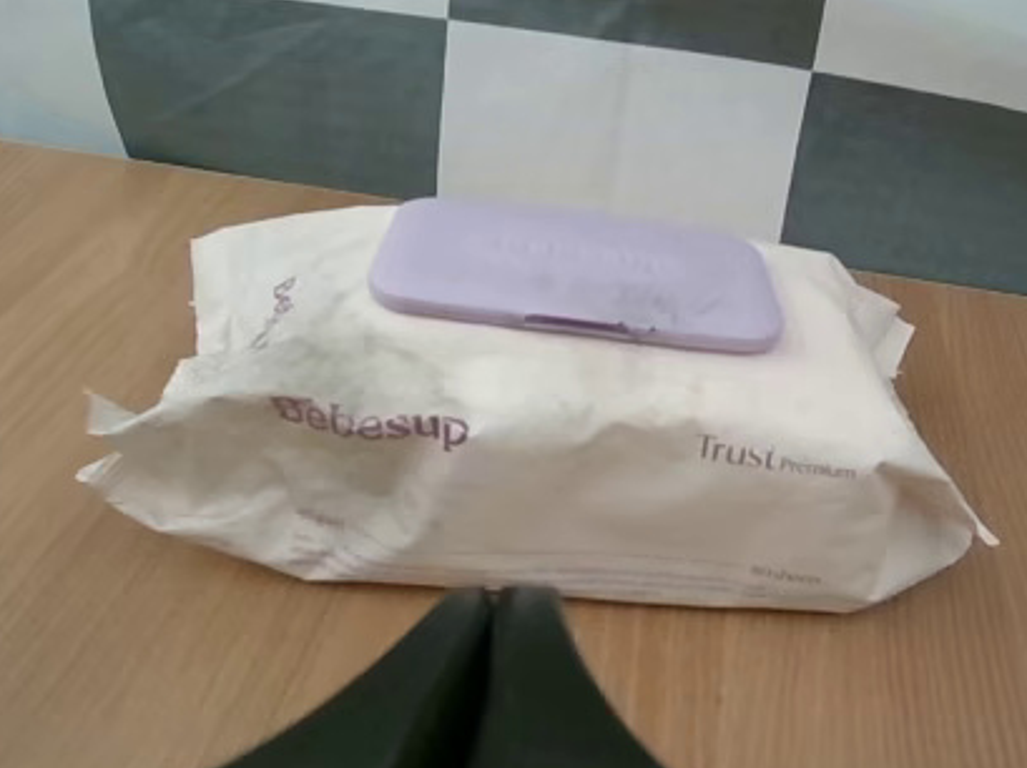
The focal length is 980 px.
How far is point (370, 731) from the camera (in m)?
0.077
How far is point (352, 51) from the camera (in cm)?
42.5
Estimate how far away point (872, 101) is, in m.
0.403
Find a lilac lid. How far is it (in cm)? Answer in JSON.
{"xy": [576, 277], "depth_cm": 26.2}
